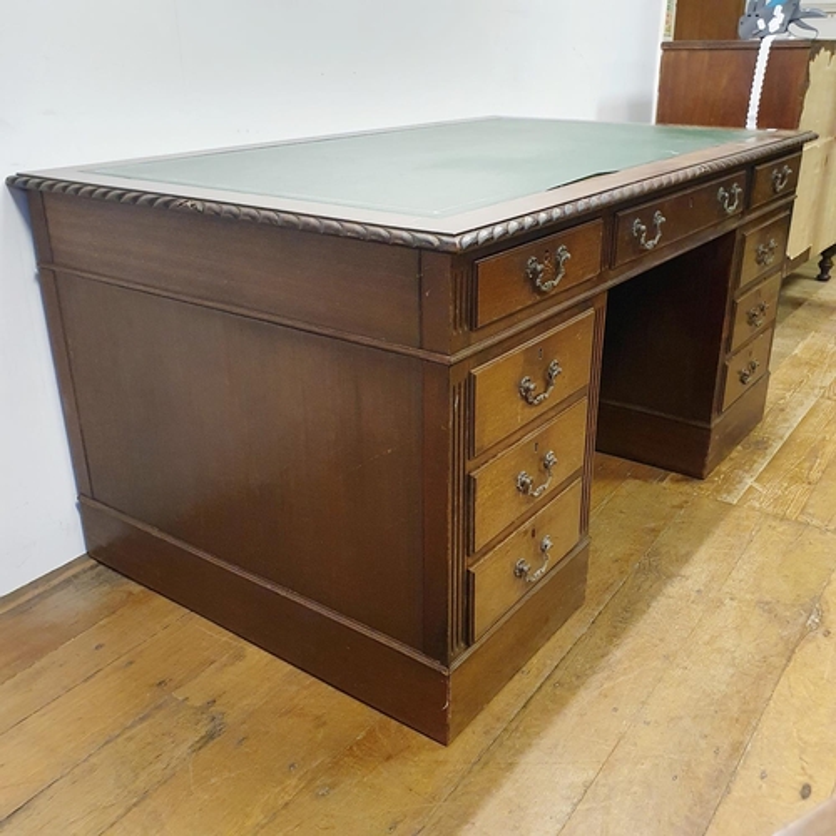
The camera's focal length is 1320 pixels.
Q1. The drawer front @ 524,559 from the desk side panel @ 244,268, distance?
[1] 1.3 m
[2] 0.6 m
A1. 2

Q2. Is the camera more than 1 m away from the drawer front @ 524,559?
[1] No
[2] Yes
A2. 2

Q3. I want to know how far the desk side panel @ 244,268 is from the camera.
[1] 3.9 m
[2] 17.0 m
[3] 8.2 m
[4] 1.9 m
A3. 4

Q4. What's the spatial distance between the brass drawer handle @ 527,569 and pixel 527,621? A rough figure will do.
A4. 0.1 m

Q5. what is distance of pixel 828,584 to the camera
[1] 4.1 m
[2] 7.3 m
[3] 1.3 m
[4] 2.3 m
A5. 4

Q6. What's the depth of the brass drawer handle @ 527,569 in this frame?
[1] 0.5 m
[2] 4.1 m
[3] 2.0 m
[4] 1.0 m
A6. 3

